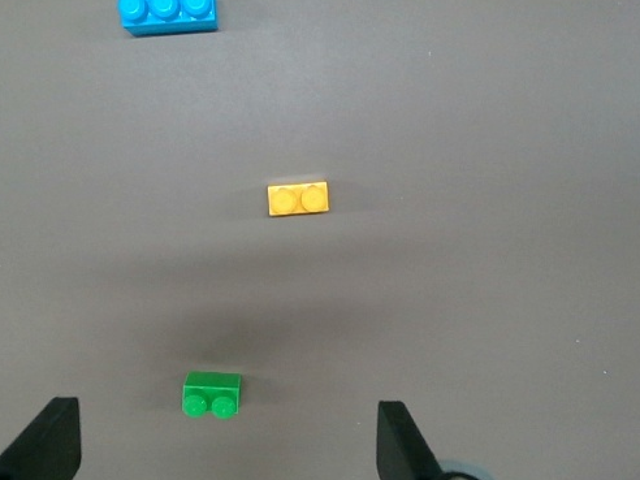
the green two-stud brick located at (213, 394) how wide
44mm
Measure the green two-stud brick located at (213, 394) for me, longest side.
64mm
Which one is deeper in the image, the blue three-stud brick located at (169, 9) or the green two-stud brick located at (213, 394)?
the green two-stud brick
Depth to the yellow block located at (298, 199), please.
529mm
